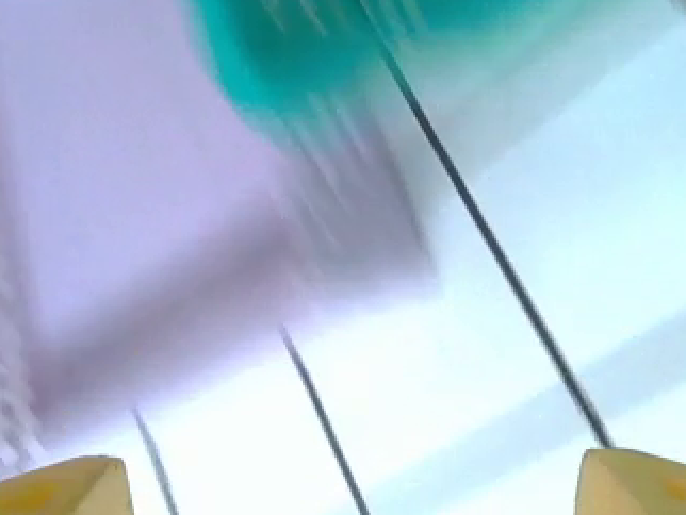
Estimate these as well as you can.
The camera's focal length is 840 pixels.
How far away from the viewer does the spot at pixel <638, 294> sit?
27.3 cm.
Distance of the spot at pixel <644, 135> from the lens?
27.2 cm.
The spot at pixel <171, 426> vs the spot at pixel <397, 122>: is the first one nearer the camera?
No.
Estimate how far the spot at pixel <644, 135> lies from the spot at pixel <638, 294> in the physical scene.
5.2 cm.
